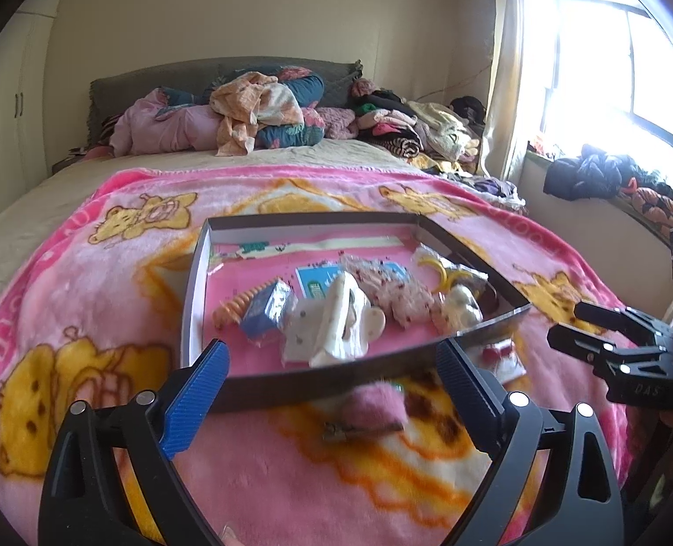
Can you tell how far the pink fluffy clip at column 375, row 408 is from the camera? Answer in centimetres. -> 13.2 cm
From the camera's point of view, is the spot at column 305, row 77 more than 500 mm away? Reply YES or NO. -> YES
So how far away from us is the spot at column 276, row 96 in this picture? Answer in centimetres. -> 97.7 cm
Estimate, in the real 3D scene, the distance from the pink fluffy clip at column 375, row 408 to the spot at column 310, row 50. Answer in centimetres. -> 241.4 cm
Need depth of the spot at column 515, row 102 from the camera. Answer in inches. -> 48.9 in
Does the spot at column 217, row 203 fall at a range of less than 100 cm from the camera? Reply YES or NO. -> YES
